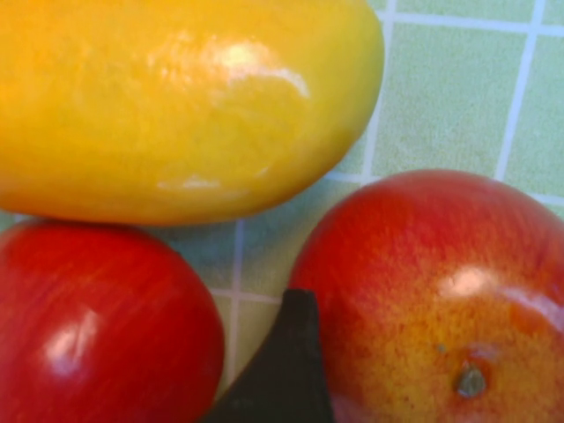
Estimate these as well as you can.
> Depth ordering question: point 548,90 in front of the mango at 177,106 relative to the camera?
no
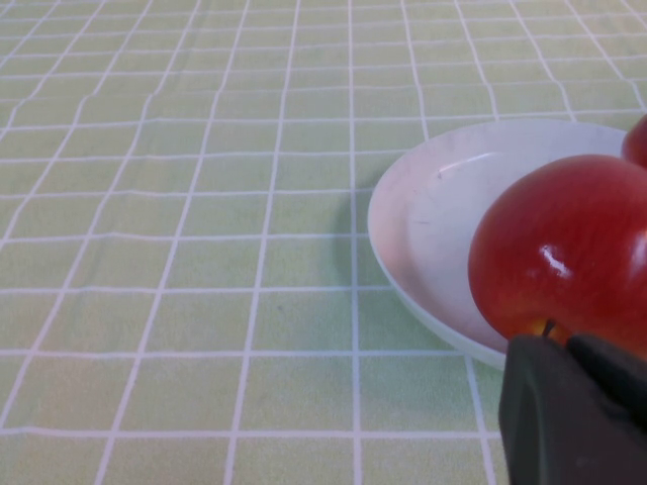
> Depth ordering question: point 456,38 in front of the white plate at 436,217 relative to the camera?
no
